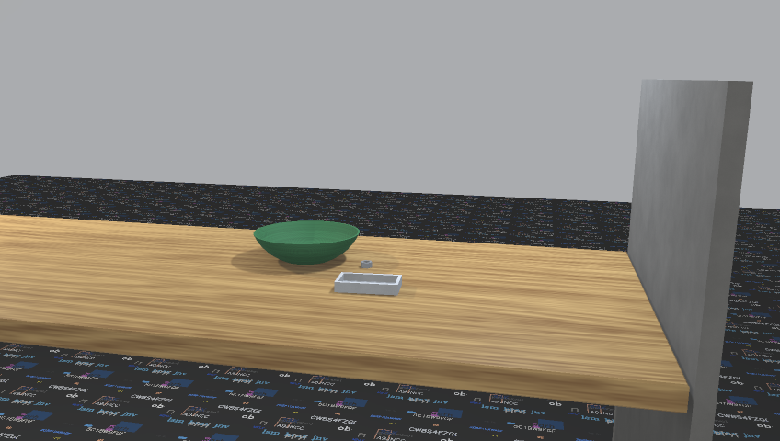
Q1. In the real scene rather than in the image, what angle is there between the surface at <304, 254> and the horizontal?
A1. around 51 degrees

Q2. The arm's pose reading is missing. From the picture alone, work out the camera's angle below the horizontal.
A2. around 12 degrees

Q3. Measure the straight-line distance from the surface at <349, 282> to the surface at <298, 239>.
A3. around 10.1 inches

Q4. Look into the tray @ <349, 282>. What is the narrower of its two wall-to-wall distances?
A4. around 1.6 inches

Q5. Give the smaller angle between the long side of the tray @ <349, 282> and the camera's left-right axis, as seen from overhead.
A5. around 8 degrees

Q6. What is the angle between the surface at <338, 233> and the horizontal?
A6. around 53 degrees

